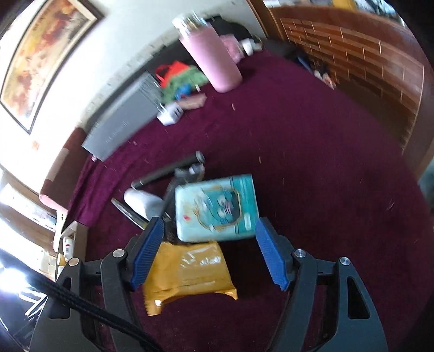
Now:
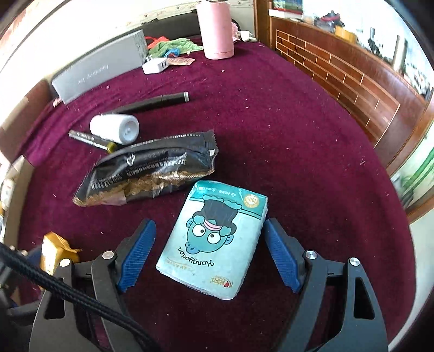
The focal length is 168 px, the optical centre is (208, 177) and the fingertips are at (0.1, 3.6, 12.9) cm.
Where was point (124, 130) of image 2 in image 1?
[150, 211]
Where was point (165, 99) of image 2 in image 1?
[183, 167]
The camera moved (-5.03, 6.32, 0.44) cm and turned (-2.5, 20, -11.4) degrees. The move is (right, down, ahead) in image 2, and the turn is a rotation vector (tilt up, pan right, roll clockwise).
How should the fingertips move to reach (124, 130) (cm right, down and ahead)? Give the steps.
Same point in image 1: (150, 211)
Lens distortion: too large to triangulate
Depth ≈ 15.8 cm
Right of the camera ≈ -9.0 cm
Down from the camera ≈ -5.1 cm
From the fingertips = (right, down, depth) − fingertips = (-9.0, -5.1, 15.8) − (0.1, 3.6, 12.9) = (-9.1, -8.7, 2.9) cm
Between the fingers? no
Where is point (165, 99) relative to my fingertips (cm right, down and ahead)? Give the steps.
Same point in image 1: (183, 167)
Lens distortion: too large to triangulate
Depth ≈ 19.8 cm
Right of the camera ≈ -5.6 cm
Down from the camera ≈ -10.3 cm
From the fingertips = (right, down, depth) − fingertips = (-5.6, -10.3, 19.8) − (0.1, 3.6, 12.9) = (-5.7, -13.9, 6.9) cm
Between the fingers? no
